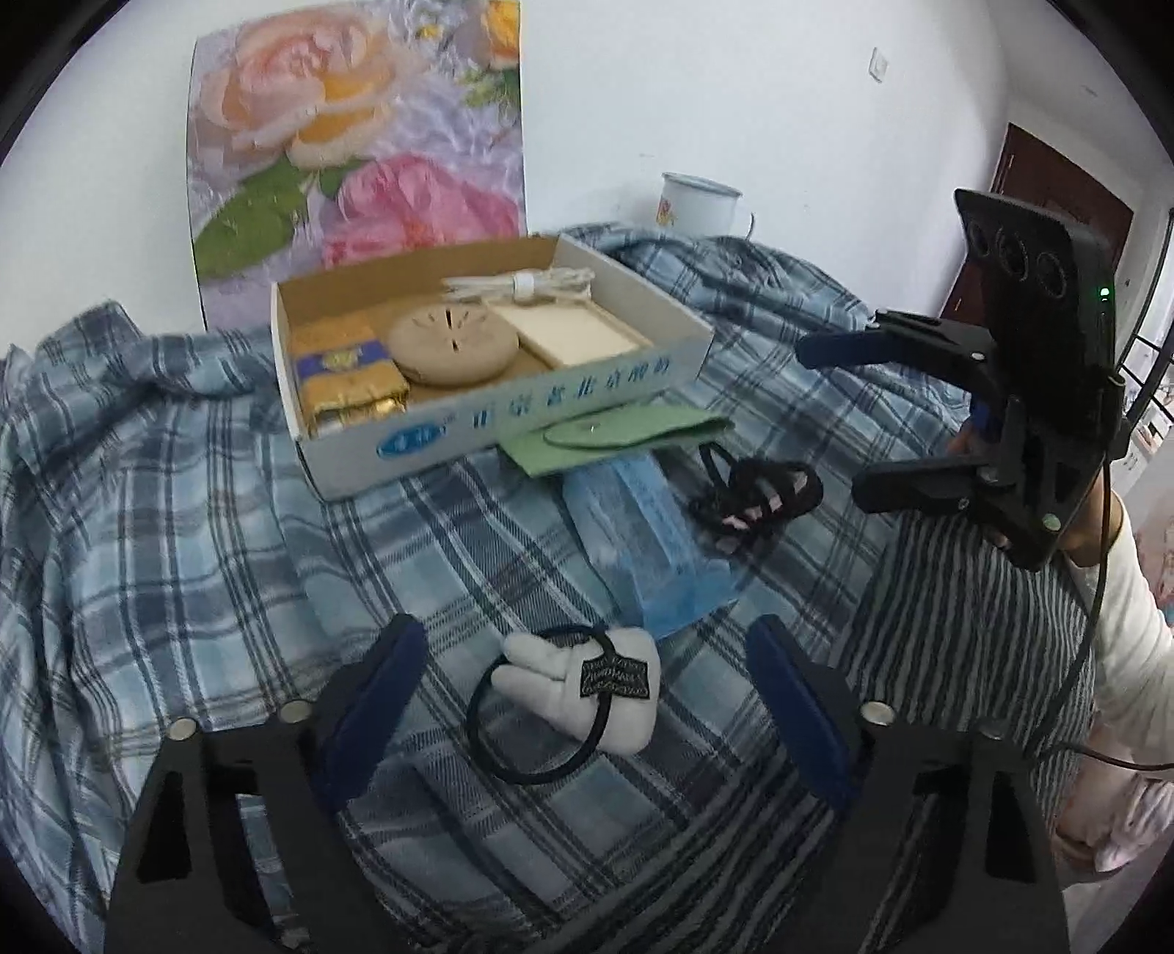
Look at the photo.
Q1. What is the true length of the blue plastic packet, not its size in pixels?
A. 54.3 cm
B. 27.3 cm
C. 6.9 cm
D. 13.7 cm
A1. C.

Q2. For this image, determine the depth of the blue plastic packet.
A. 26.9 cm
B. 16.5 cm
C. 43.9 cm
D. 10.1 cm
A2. B.

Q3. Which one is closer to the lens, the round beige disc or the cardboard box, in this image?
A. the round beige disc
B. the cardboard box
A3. B.

